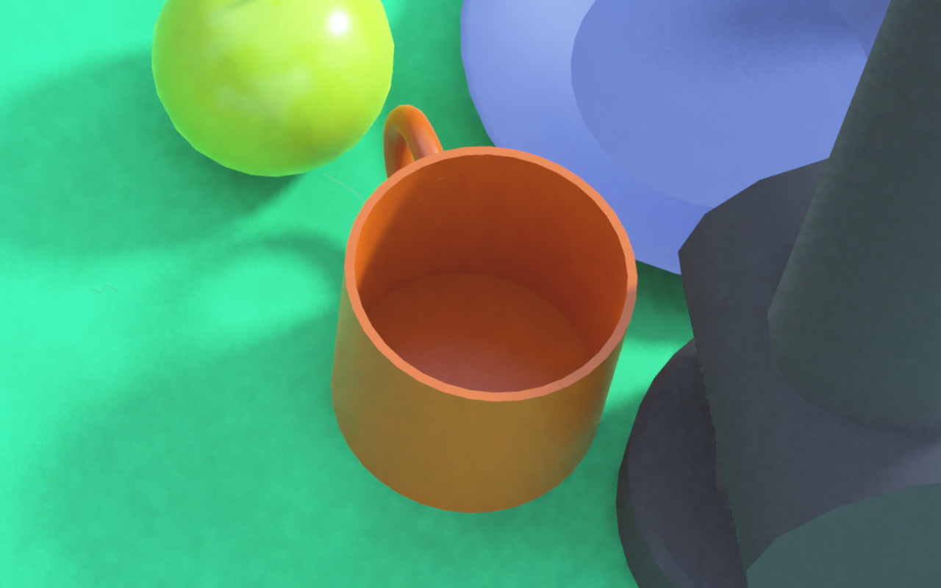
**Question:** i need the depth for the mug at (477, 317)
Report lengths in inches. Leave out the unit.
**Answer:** 37

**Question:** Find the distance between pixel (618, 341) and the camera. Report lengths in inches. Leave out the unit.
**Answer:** 34

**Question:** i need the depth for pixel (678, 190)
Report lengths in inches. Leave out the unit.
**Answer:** 39

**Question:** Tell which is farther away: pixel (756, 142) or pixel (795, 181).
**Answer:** pixel (756, 142)

